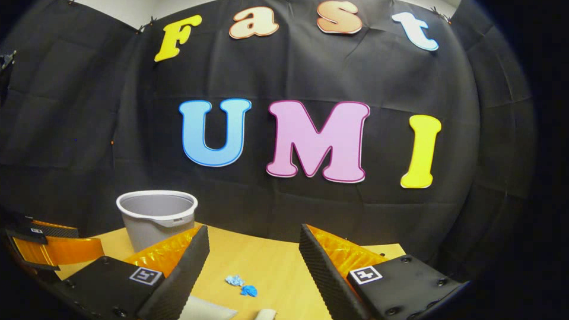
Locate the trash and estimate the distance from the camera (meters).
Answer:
(250,291), 0.399 meters

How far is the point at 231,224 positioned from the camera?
0.774 m

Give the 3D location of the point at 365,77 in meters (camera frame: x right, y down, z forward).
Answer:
(0.325, -0.340, 0.613)

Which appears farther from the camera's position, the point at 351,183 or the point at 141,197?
the point at 351,183

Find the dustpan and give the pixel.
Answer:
(206,317)

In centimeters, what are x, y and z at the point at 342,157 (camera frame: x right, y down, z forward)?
(20.8, -0.7, 66.1)

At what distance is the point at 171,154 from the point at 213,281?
0.655m

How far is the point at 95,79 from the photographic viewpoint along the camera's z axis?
521mm

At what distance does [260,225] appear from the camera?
2.475 feet

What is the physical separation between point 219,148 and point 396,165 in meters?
0.702

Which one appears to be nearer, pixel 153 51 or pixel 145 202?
pixel 145 202

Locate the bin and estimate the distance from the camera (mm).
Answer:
(157,216), 334 mm

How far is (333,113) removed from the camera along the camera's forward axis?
648 mm

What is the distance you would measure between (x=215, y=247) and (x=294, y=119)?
62.8cm

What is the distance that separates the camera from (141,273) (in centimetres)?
5.5

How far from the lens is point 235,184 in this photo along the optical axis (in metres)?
0.746

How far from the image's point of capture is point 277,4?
2.041 ft

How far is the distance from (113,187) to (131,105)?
54.9 cm

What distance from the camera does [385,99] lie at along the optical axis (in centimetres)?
60.8
